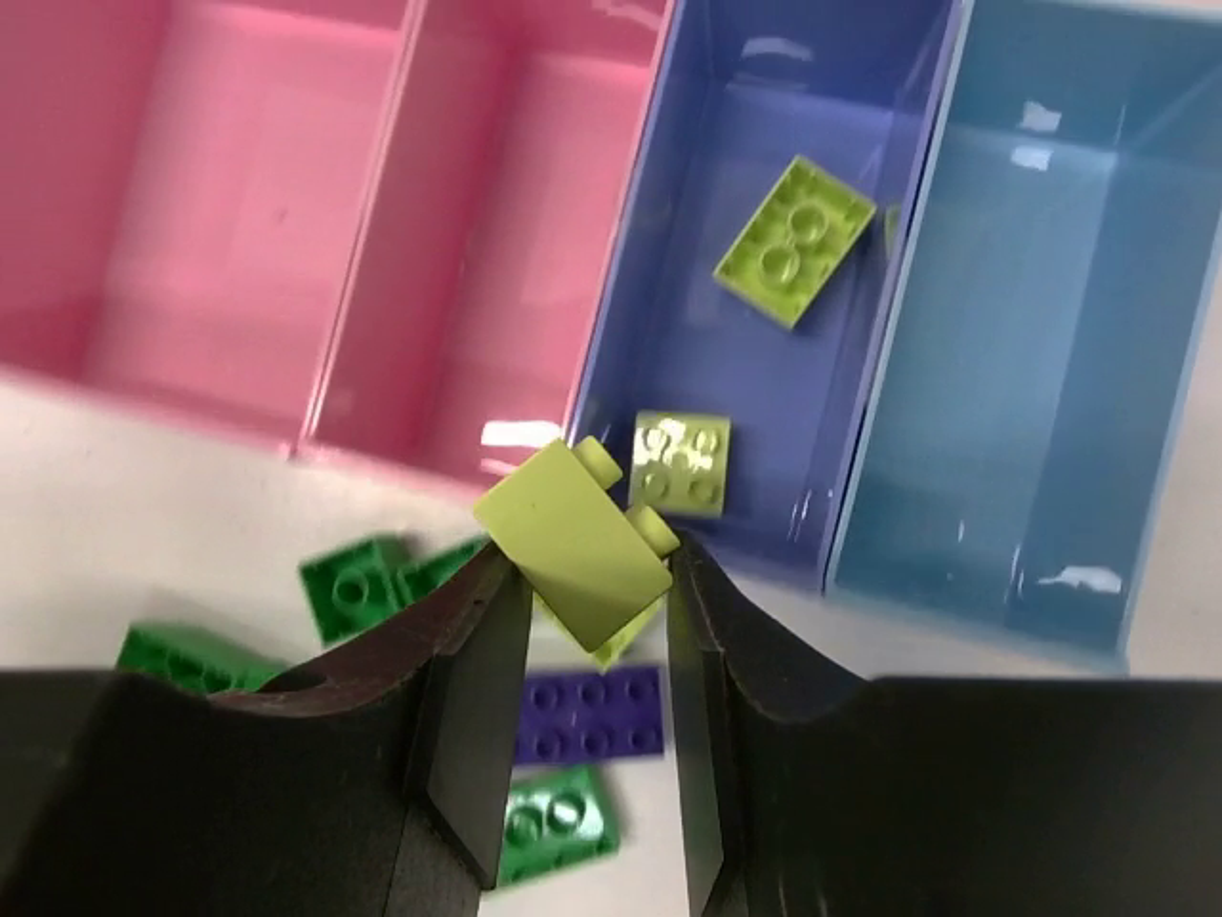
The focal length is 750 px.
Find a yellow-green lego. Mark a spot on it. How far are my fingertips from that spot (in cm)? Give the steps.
Where the fingertips would meet: pixel (598, 549), depth ≈ 14.9 cm
Yellow-green lego: pixel (812, 218), depth ≈ 24.7 cm
Ahead = object depth - fingertip depth = 24.7 - 14.9 = 9.8 cm
Right of the fingertips ≈ 6.7 cm
Down from the fingertips ≈ -9.7 cm
Straight-line distance = sqrt(ahead^2 + right^2 + down^2) = sqrt(9.8^2 + 6.7^2 + (-9.7)^2) = 15.3 cm
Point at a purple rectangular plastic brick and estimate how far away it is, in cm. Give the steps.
Pixel: (579, 717)
Edge pixels: (585, 673), (590, 761)
Apparent size = sqrt((590 - 585)^2 + (761 - 673)^2) = 88 px
Actual size ≈ 2.9 cm
Distance = focal length * actual size / apparent size = 750 * 2.9 / 88 = 24.7 cm
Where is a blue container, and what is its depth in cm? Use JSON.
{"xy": [1058, 281], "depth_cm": 25.2}
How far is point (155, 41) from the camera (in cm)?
30.2
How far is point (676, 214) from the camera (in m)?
0.266
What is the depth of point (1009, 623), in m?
0.243
